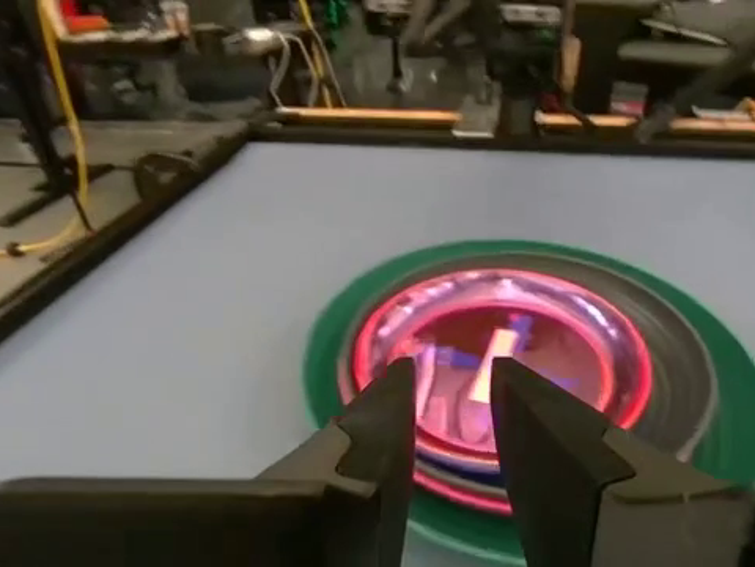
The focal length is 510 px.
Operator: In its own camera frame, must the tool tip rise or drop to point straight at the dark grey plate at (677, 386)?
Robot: down
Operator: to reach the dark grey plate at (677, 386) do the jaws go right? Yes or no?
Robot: yes
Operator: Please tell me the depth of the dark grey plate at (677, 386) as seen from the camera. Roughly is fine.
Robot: ~262 millimeters
